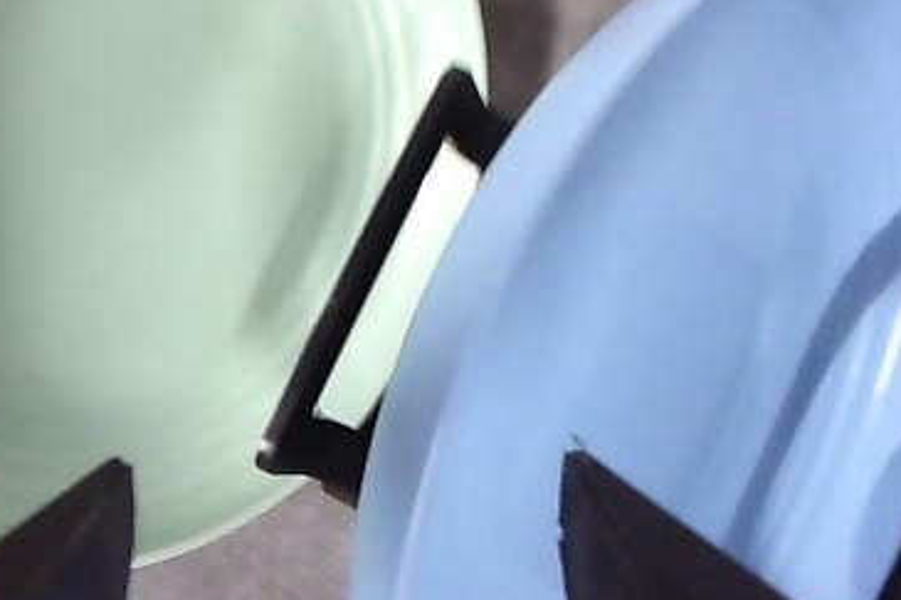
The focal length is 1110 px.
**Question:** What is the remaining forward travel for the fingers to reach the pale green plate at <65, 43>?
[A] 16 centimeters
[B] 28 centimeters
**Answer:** A

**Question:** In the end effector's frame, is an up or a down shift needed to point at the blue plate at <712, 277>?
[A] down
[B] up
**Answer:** A

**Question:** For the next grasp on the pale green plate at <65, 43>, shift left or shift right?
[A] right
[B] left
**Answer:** B

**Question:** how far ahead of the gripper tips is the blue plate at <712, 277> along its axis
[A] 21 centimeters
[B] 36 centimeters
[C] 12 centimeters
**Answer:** C

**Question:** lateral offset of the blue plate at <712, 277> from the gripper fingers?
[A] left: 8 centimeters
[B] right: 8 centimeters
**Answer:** B

